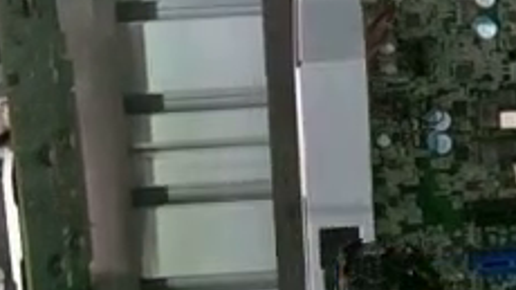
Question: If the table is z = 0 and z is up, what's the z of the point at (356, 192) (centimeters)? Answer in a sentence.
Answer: Relative to the table, the height of the point at (356, 192) is 16.9 centimeters.

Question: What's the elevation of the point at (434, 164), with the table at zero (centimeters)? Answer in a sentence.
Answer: Measured up from the table, the point at (434, 164) is at 1.9 centimeters.

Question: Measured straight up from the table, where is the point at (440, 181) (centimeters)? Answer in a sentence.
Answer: Measured up from the table, the point at (440, 181) is at 1.9 centimeters.

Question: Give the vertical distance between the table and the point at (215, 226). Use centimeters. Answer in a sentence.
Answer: The point at (215, 226) is 0.0 centimeters above the table.

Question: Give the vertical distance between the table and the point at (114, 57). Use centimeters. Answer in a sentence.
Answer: The point at (114, 57) is 0.0 centimeters above the table.

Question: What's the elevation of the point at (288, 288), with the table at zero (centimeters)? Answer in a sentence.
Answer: Measured up from the table, the point at (288, 288) is at 1.6 centimeters.

